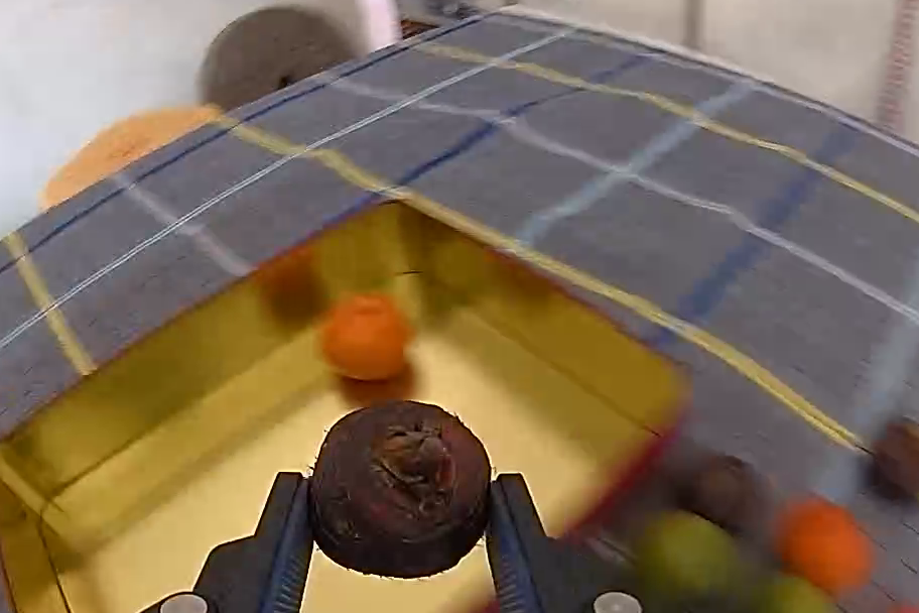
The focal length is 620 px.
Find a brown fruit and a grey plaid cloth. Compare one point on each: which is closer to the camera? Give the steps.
Brown fruit: pixel (400, 475), depth ~ 10.9 cm
Grey plaid cloth: pixel (865, 274), depth ~ 28.2 cm
Comparison: 10.9 < 28.2
Closer to the camera: brown fruit
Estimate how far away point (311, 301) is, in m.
0.305
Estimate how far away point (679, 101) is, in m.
0.445
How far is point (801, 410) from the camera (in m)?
0.234
